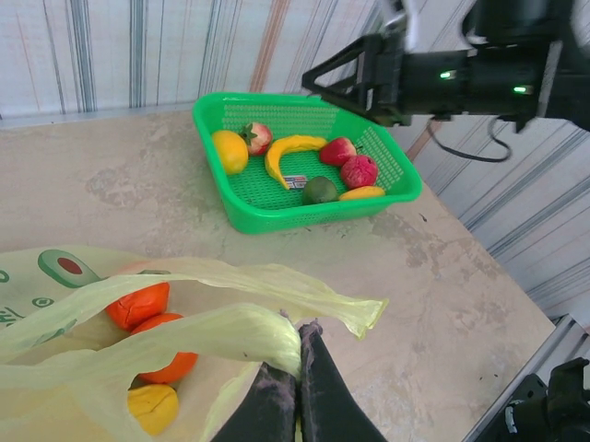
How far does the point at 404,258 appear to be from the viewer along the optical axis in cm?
65.3

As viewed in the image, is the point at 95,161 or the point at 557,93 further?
the point at 95,161

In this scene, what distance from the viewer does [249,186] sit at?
621 millimetres

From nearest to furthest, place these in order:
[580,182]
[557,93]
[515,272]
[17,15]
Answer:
[557,93]
[17,15]
[580,182]
[515,272]

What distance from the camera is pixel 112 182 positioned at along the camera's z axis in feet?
1.769

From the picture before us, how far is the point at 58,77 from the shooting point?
563 mm

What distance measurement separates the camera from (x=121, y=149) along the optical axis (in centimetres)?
58.3

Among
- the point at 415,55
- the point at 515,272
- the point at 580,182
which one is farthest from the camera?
the point at 515,272

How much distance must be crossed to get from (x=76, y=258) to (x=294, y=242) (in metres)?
0.317

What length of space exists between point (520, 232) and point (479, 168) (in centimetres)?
15.7

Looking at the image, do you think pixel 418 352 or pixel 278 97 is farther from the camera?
pixel 278 97

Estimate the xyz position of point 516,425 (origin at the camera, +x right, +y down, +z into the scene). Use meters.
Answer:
(0.316, 0.290, 0.498)

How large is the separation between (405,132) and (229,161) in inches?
20.25

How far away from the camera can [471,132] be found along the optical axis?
77.2 centimetres

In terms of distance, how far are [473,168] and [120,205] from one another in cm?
71.0

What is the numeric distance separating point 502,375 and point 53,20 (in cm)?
86.2

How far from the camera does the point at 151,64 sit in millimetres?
635

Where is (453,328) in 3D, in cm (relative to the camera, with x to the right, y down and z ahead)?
(26.9, 18.2, 59.3)

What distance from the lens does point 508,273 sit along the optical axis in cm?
78.4

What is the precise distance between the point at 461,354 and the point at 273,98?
53.3cm

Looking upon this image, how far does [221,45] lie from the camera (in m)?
0.683

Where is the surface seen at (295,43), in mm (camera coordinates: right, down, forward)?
(9, -381, 778)

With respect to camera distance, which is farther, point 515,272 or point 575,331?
point 515,272
